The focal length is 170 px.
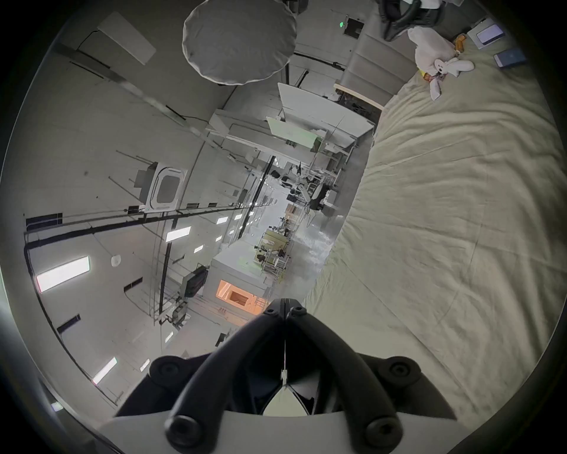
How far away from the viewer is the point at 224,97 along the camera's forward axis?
5.044 meters

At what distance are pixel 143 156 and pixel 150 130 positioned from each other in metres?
0.736

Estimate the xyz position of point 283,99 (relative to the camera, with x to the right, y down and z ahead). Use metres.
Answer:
(-0.010, -2.425, 2.577)

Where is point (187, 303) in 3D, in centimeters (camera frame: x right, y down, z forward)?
(-452.6, 359.1, 651.9)

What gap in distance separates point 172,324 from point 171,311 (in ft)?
2.143

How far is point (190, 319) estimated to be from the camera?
617.2cm

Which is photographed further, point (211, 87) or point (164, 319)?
point (164, 319)

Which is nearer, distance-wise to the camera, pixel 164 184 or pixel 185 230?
pixel 164 184

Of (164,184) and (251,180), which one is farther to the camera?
(251,180)

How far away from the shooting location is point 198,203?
6.992m

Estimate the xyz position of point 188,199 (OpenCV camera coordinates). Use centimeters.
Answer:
(-399.5, -117.5, 623.8)

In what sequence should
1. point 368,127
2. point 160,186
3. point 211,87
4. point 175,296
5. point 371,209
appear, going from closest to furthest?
point 371,209, point 368,127, point 160,186, point 211,87, point 175,296

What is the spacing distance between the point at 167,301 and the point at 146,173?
5.938m

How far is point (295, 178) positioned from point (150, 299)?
286.18 inches

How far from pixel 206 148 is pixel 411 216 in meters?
7.112

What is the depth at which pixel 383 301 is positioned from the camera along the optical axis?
0.379 metres

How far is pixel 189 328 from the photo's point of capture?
5.827 meters

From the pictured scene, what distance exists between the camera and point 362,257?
0.599m

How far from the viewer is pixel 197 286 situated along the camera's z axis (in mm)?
6423

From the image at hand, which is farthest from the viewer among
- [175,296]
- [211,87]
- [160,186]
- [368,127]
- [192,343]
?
[175,296]

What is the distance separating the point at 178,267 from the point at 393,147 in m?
7.910

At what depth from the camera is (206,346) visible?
210.60 inches

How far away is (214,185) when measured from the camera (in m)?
7.480
